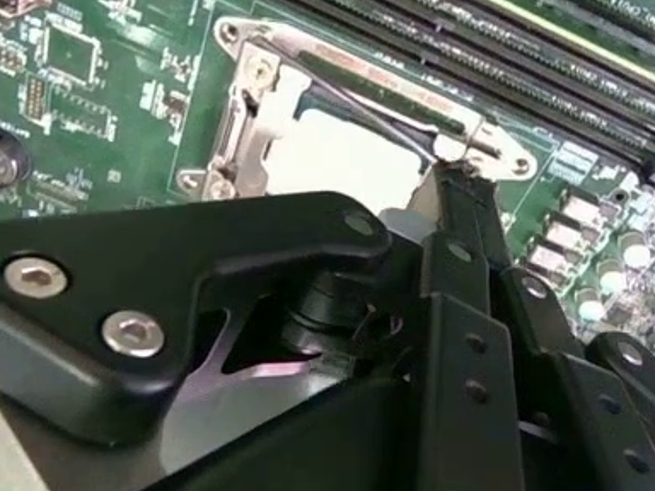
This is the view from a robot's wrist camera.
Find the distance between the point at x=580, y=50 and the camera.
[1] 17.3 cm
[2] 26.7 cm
1
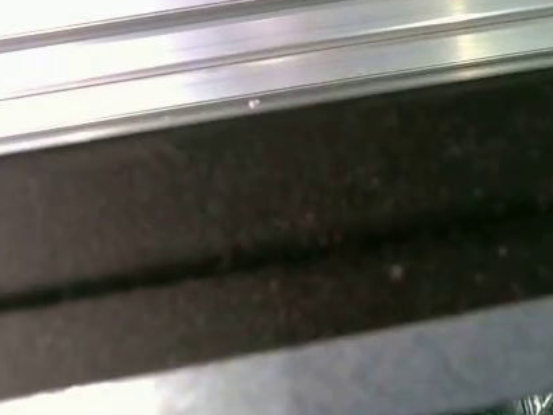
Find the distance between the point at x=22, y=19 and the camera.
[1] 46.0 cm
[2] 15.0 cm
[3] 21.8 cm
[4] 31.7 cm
3
